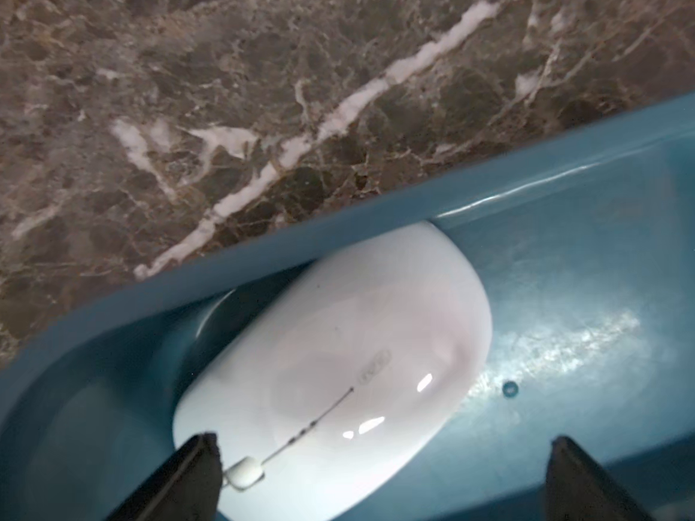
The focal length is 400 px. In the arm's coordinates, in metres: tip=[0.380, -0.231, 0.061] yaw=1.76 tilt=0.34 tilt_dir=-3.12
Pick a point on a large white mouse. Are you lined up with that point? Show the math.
Large white mouse: pixel (354, 366)
Going straight down, the gripper lands at: (377, 423)
Gap right in the image ≈ -0.006 m
Gap up in the image ≈ 0.014 m
Image right, in the arm's axes = (cos(yaw), sin(yaw)) = (cos(1.76), sin(1.76)) = (-0.188, 0.982)
Image up, in the arm's axes = (-sin(yaw), cos(yaw)) = (-0.982, -0.188)
Move = gap right * image right + gap up * image up = -0.006 * (-0.188, 0.982) + 0.014 * (-0.982, -0.188) = (-0.013, -0.009) m
Goal = tip + move = (0.380, -0.231) + (-0.013, -0.009) = (0.367, -0.240) m
Distance to move = sqrt((-0.013)^2 + (-0.009)^2) = 0.016 m
Lined up (within 0.02 m)? 0.016 < 0.02, so yes
